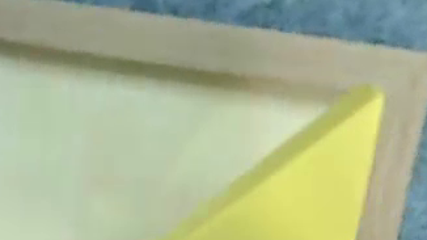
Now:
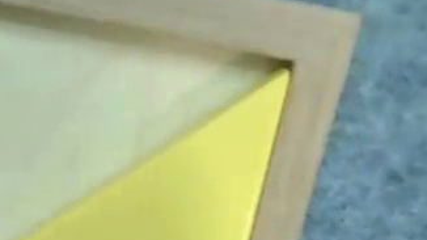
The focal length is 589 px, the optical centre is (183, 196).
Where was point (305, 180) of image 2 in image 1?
[397, 199]
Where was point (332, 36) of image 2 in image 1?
[414, 71]
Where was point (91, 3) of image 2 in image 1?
[201, 54]
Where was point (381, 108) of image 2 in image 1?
out of view
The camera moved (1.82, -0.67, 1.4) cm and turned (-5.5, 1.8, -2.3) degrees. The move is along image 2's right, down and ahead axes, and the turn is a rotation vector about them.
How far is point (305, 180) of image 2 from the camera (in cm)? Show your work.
Same point in image 1: (397, 199)
Lens distortion: small
With the camera's turn undone = (397, 199) rotated by (5.5, -1.8, 2.3) degrees = (378, 151)
Shift in x = 378 - 305 = 73 px
Pixels from centre = 378 - 183 = 195 px
Depth = (focal length × move right - pixels from centre × move ahead) / shift = (589 × 1.82 - 195 × 1.4) / 73 = (1071.98 - 273) / 73 = 798.98 / 73 = 10.9 cm
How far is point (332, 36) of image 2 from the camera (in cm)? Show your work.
Same point in image 1: (414, 71)
Lens distortion: small
With the camera's turn undone = (414, 71) rotated by (5.5, -1.8, 2.3) degrees = (404, 22)
Shift in x = 404 - 332 = 72 px
Pixels from centre = 404 - 183 = 221 px
Depth = (focal length × move right - pixels from centre × move ahead) / shift = (589 × 1.82 - 221 × 1.4) / 72 = (1071.98 - 309.4) / 72 = 762.58 / 72 = 10.6 cm
